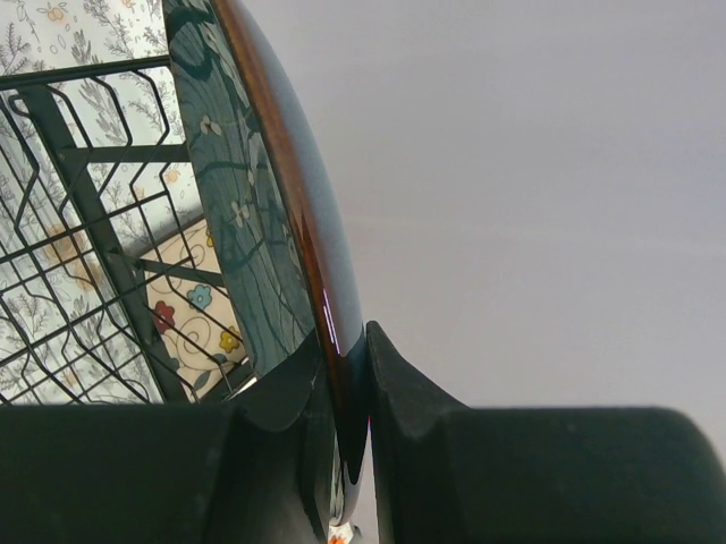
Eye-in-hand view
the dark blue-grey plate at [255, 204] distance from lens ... 0.163 m
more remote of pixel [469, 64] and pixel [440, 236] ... pixel [440, 236]
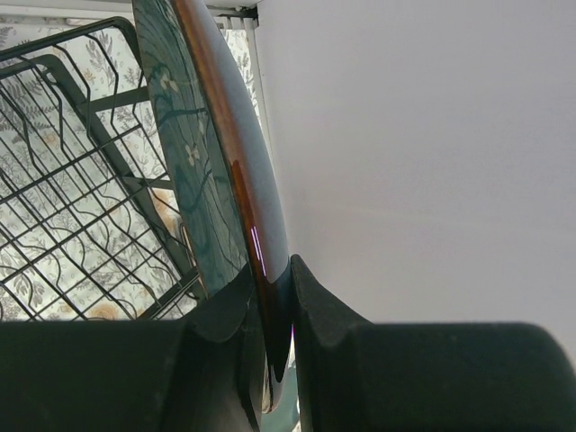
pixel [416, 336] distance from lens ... 0.033 m
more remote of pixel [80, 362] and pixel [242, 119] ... pixel [242, 119]
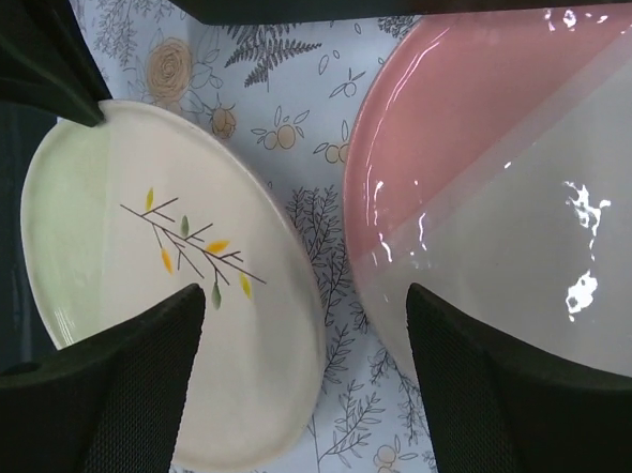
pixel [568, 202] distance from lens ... 0.164 m
